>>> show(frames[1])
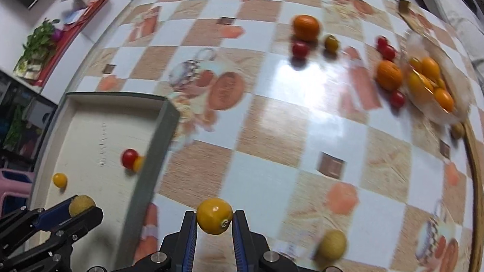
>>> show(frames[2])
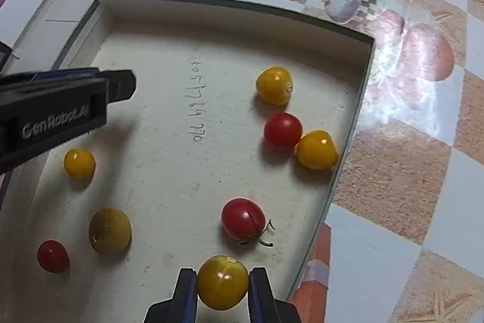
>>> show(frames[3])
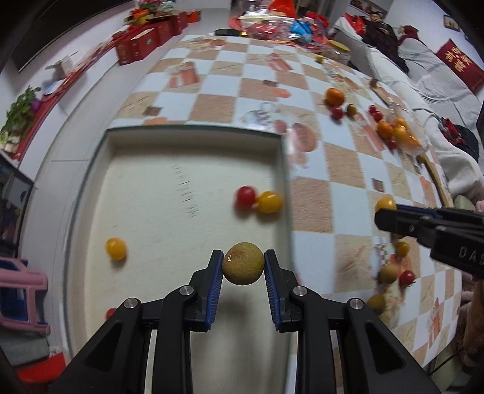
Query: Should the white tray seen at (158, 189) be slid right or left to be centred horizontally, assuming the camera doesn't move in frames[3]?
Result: right
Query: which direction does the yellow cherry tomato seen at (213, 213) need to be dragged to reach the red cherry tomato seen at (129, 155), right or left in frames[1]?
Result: left
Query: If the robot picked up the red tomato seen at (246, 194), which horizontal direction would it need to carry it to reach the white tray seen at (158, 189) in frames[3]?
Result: left
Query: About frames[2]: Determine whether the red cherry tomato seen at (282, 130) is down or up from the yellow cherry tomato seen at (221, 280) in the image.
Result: up
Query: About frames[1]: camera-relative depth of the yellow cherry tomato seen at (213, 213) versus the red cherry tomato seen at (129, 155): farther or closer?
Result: closer
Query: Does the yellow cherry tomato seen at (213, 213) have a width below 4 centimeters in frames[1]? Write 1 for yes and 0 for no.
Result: 1
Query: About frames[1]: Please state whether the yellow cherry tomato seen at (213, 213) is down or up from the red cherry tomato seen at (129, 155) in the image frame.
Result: down
